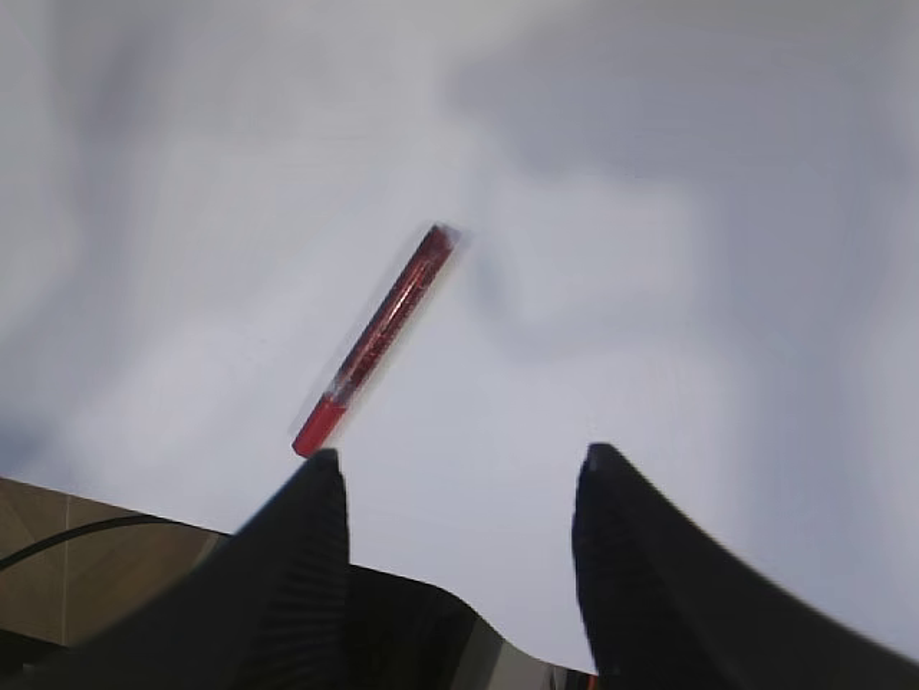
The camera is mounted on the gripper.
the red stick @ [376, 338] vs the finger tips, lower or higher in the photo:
higher
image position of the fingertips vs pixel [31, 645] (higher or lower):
higher
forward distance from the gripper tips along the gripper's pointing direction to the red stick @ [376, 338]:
19.7 centimeters
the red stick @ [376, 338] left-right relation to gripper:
left
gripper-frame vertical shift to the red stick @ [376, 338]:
down: 7.1 centimeters
